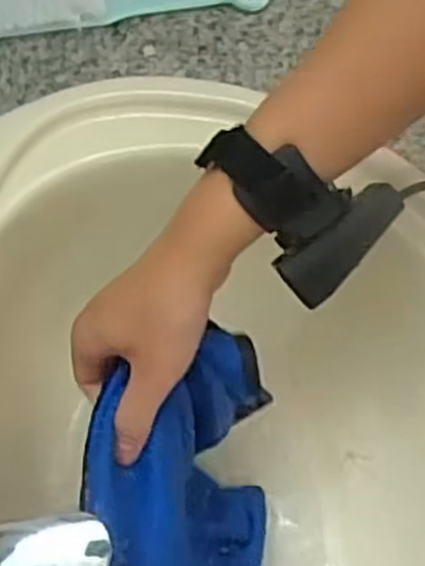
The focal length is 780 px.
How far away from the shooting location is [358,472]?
22.05 inches

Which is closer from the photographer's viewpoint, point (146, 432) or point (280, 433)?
point (146, 432)

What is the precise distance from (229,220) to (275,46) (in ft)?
0.685

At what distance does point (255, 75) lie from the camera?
0.521 meters

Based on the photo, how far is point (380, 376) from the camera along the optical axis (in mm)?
556

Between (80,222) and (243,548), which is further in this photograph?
(243,548)

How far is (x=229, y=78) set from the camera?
0.521 metres

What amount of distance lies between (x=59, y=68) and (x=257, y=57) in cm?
13.5

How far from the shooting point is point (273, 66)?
1.719 ft

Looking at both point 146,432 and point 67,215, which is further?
point 67,215

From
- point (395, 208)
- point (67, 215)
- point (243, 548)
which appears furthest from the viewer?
point (243, 548)

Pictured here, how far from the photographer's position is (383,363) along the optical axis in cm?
55.4

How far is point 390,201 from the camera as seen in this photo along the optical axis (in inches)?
15.50

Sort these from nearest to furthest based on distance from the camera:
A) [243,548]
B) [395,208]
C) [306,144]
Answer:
[306,144], [395,208], [243,548]

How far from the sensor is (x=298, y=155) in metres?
0.355

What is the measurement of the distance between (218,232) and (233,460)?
242 millimetres

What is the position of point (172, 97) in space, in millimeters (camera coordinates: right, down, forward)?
(-25, -119, 493)

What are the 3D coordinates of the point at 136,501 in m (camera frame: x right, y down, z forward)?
(-0.040, 0.111, 0.419)

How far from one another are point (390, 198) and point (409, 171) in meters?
0.113

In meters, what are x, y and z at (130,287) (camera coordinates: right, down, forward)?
(-0.042, 0.002, 0.405)

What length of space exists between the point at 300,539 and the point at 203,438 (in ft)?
0.381

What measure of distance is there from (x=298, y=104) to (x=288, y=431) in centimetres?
28.3

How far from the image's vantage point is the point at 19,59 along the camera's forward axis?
0.501 meters
